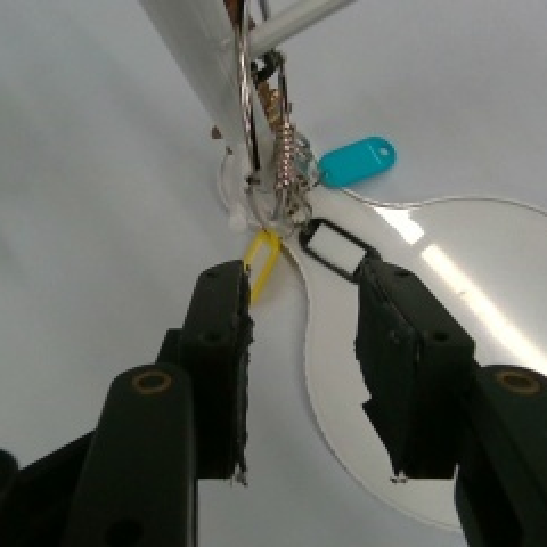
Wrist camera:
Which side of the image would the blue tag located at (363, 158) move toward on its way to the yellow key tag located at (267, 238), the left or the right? Left.
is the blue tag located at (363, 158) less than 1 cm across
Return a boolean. False
